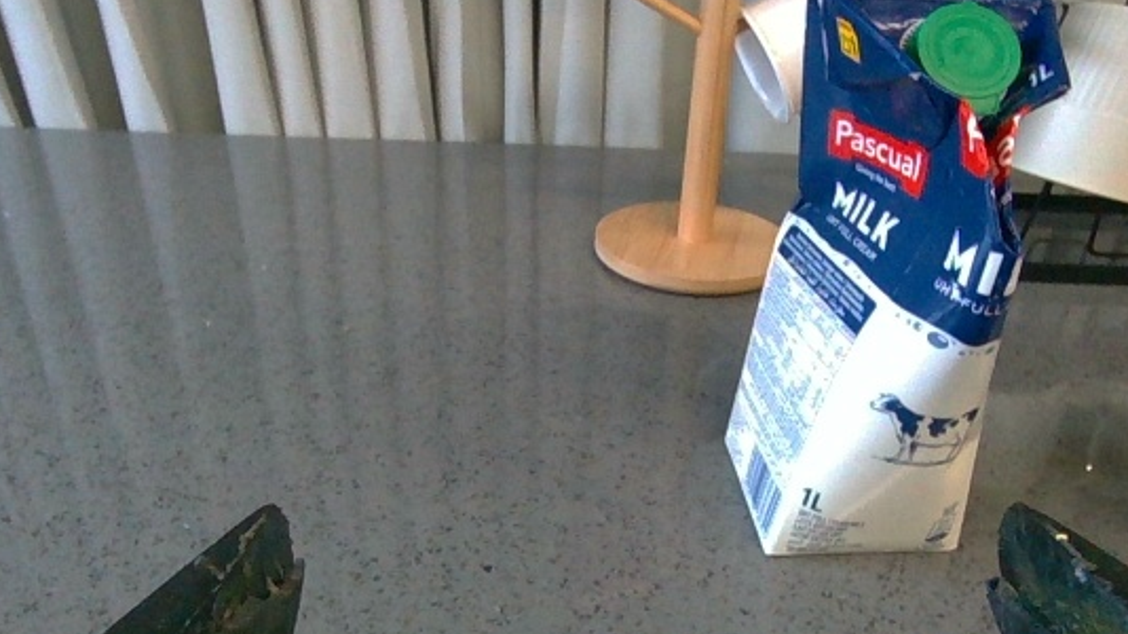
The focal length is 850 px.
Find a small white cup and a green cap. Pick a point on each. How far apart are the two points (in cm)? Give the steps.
Small white cup: at (769, 47), depth ~ 45.2 cm
Green cap: at (966, 43), depth ~ 23.3 cm
Difference across the image ~ 7.5 cm
Depth difference = 45.2 - 23.3 = 21.9 cm
Total distance = sqrt(difference across the image**2 + depth difference**2) = sqrt(7.5**2 + 21.9**2) = 23.1 cm
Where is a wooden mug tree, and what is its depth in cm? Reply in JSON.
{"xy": [689, 244], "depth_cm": 53.0}
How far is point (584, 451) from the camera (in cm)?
36.0
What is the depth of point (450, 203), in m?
0.621
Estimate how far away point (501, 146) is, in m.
0.746
